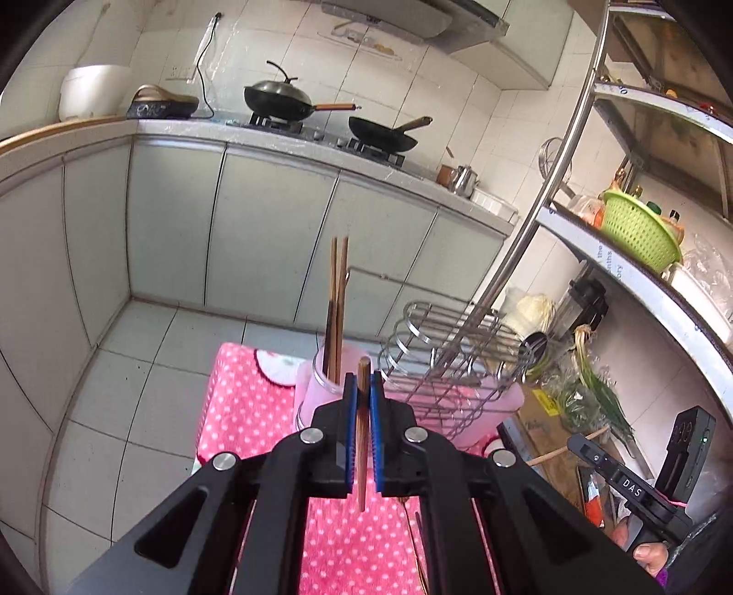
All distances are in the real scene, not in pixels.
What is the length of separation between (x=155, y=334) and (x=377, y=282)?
3.119 feet

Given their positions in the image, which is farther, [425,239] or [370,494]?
[425,239]

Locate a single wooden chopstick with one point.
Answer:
[362, 440]

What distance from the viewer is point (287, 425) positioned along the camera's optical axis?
362 mm

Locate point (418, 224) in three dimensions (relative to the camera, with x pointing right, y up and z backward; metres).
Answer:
(0.206, 0.325, -1.031)

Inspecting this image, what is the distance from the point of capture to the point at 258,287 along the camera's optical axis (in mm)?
1067

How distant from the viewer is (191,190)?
0.776m

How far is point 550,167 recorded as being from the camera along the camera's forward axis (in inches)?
19.80

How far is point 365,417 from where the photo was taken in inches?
4.71

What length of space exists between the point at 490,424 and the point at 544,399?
395 millimetres

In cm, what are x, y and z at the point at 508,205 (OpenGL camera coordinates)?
(62.7, 45.4, -105.4)

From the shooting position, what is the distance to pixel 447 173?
4.275ft

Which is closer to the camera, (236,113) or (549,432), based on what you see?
(549,432)

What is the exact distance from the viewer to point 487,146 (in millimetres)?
1297

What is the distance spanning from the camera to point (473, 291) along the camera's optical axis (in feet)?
4.213

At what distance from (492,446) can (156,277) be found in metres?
1.260

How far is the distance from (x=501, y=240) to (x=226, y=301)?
4.006 ft

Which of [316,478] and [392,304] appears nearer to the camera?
[316,478]
